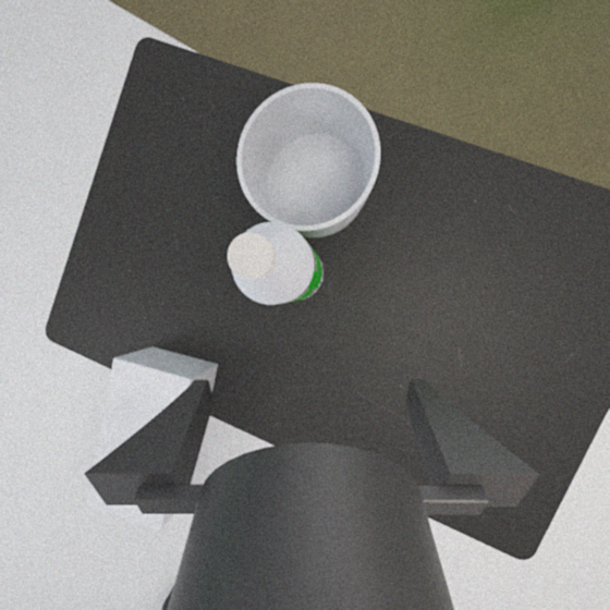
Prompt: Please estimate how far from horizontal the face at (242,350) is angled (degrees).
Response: 0 deg

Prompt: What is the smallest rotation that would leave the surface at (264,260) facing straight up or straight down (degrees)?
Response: 1 deg

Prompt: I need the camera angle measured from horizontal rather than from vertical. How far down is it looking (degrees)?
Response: 82 deg

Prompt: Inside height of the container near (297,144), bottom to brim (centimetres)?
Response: 7 cm

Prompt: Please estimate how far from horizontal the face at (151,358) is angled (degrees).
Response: 90 deg

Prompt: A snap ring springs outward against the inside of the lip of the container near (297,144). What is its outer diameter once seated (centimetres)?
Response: 13 cm

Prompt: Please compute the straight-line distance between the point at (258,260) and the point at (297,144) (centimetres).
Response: 24 cm

